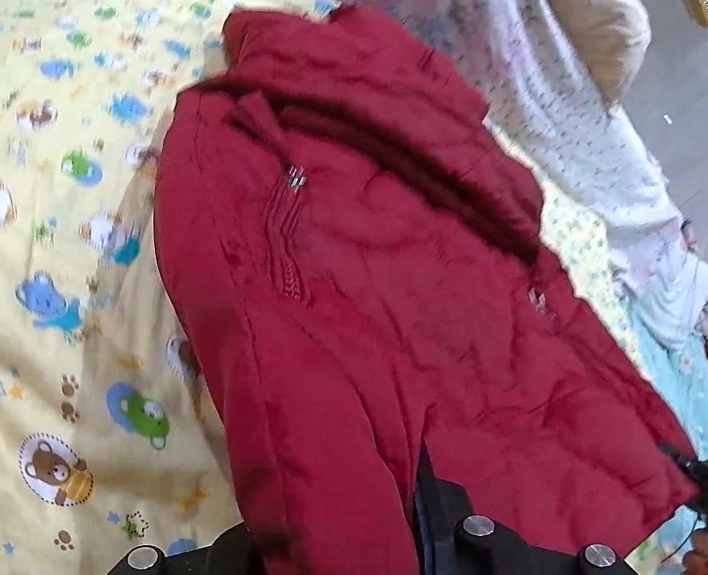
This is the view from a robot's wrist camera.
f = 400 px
Input: Taking 10cm as the threshold, is the dark red padded jacket at 365,294 beyond it from the camera?
Output: yep
Input: nearer the camera? the surface at 469,157 or the surface at 221,262
Use a full sentence.
Output: When the surface at 469,157 and the surface at 221,262 are compared by distance to the camera, the closer is the surface at 221,262.
Input: Give me the depth of the surface at 365,304. (in cm) Use a full sentence.
Output: The range from the camera to the surface at 365,304 is 21.2cm.
Input: Is the surface at 195,539 set back farther from the camera than the surface at 327,80?
Output: nope
Input: Distance of the surface at 172,181 relative to the dark red padded jacket at 365,294 (cm)? Use a full sentence.
Output: The Euclidean distance from the dark red padded jacket at 365,294 to the surface at 172,181 measures 11.5cm.
Input: Depth to the surface at 172,181, please. (in cm) Use a full sentence.
Output: The distance between the lens and the surface at 172,181 is 15.6cm.
Input: camera to the surface at 236,385 distance pls
(in cm) Use a full sentence.
Output: From the viewpoint of this photo, the surface at 236,385 is 8.9cm away.
